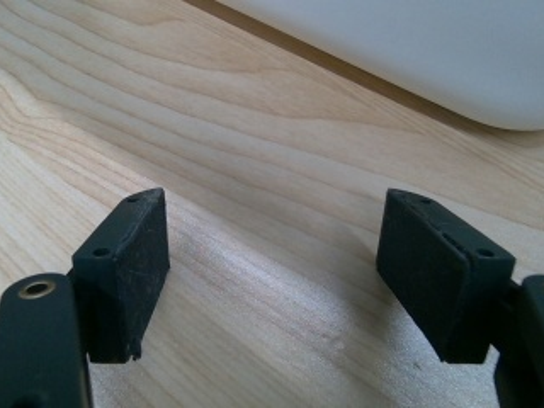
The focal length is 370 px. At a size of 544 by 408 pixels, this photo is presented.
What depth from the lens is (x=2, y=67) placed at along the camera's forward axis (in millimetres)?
137

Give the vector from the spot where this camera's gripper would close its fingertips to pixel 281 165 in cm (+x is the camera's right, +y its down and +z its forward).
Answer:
(0.3, -1.9, 1.0)

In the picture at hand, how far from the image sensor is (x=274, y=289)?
0.337 feet

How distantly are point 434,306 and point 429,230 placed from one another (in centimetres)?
1.5

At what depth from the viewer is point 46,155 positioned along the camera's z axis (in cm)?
11.9

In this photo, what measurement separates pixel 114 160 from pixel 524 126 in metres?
0.134

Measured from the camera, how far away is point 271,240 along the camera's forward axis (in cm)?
11.0

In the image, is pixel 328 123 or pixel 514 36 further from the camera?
pixel 328 123

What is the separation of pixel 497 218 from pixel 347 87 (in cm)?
6.7

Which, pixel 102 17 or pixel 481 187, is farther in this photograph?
pixel 102 17

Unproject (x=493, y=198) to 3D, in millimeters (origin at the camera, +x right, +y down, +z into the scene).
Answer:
(70, -2, 122)

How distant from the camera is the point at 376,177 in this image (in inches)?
4.84

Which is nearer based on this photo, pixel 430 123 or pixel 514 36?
pixel 514 36

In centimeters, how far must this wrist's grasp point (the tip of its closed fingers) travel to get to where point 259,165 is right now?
2.2

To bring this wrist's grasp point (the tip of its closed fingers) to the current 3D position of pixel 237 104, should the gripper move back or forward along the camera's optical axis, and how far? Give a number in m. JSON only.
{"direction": "forward", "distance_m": 0.022}

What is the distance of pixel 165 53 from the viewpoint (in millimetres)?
146

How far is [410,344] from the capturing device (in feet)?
0.322

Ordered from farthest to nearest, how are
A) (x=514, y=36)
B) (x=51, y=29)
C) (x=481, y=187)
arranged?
(x=51, y=29), (x=481, y=187), (x=514, y=36)

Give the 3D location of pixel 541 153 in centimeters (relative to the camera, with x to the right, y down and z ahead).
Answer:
(9.1, -1.7, 13.2)

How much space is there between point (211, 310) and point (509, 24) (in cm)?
10.7

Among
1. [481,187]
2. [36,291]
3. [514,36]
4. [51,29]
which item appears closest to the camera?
[36,291]

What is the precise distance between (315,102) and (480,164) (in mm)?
59

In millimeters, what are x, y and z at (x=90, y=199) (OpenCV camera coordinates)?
(-57, -1, 112)

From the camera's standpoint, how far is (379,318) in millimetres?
101

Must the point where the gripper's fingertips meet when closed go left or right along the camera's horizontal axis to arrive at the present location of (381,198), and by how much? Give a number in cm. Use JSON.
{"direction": "right", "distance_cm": 3.4}

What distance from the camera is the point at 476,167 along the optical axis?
127mm

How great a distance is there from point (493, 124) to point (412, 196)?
0.203 feet
